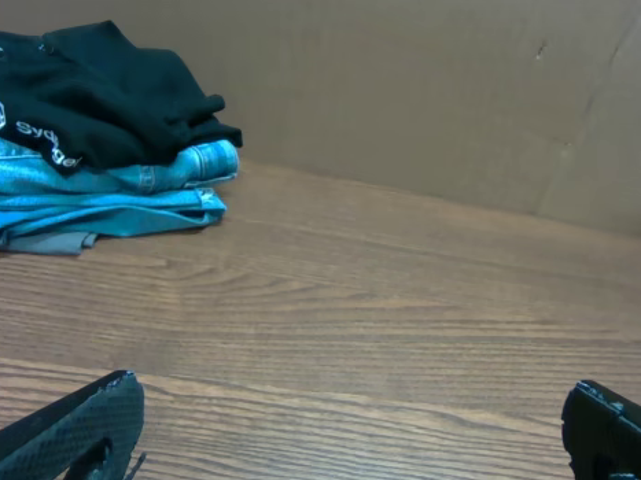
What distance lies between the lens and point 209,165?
42.2cm

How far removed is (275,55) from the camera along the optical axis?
53.1 centimetres

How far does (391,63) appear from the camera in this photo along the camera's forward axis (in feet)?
1.750

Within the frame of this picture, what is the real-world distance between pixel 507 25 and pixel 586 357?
38.4cm

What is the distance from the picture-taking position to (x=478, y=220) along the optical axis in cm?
58.9

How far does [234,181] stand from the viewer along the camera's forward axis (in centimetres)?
53.6

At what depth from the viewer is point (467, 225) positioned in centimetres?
57.1

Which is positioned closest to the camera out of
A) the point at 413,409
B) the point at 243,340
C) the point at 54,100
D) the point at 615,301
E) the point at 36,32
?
the point at 413,409

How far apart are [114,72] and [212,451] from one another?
1.080 feet

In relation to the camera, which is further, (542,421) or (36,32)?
(36,32)

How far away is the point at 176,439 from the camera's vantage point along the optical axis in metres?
0.257

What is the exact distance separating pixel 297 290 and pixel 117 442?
301 millimetres

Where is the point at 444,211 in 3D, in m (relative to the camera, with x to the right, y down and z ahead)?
(0.167, -0.038, 0.589)

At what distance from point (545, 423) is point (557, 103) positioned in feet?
1.392

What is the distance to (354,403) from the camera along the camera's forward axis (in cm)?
29.9

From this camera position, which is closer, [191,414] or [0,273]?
[191,414]

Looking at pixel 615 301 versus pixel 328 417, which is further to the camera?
pixel 615 301

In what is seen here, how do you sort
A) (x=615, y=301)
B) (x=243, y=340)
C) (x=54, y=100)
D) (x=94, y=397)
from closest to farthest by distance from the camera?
(x=94, y=397) < (x=243, y=340) < (x=54, y=100) < (x=615, y=301)

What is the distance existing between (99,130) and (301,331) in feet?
0.722

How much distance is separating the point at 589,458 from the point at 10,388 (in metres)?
0.296

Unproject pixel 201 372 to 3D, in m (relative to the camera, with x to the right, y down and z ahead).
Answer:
(-0.077, 0.087, 0.299)

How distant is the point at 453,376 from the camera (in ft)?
1.102

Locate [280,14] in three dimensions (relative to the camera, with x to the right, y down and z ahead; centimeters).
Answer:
(-4.4, -25.5, 50.7)
